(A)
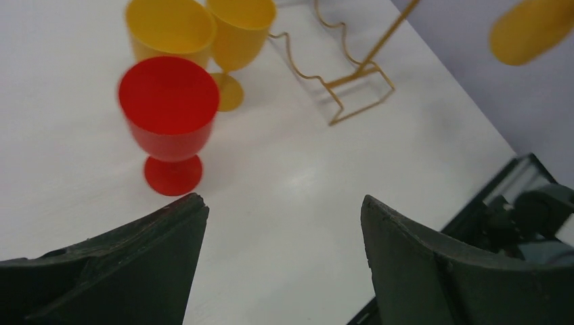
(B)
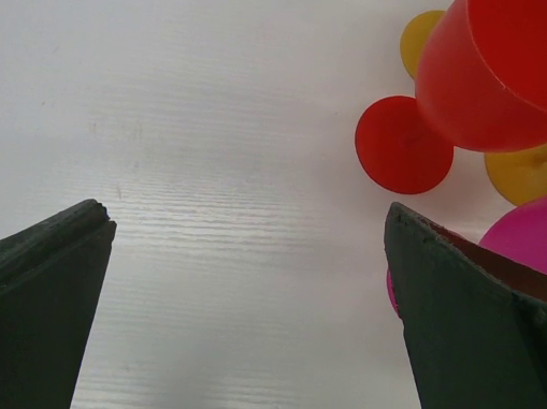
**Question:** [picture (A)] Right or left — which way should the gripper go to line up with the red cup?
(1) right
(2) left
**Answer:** 2

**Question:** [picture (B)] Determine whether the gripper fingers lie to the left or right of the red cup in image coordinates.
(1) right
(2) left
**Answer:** 2

